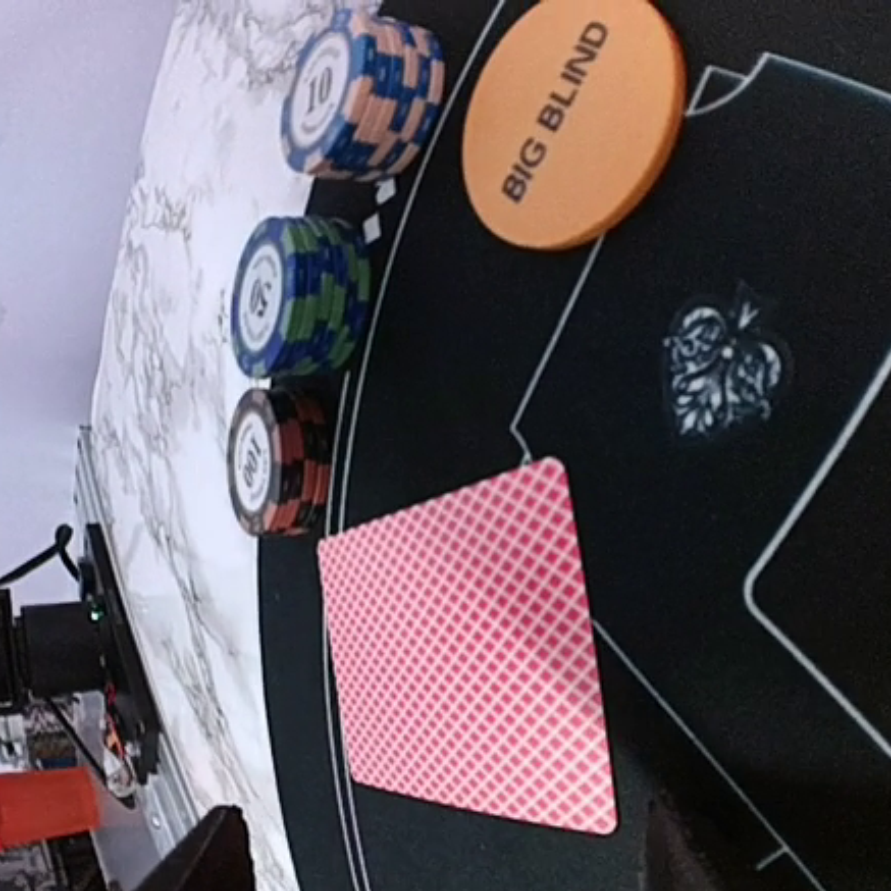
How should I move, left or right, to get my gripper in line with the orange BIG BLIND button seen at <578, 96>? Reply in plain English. Right.
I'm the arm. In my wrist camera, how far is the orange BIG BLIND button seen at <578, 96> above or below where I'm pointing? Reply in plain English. Shift 3.9in up to line up.
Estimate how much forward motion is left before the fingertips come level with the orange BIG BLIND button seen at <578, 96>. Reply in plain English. About 2.2in, forward only.
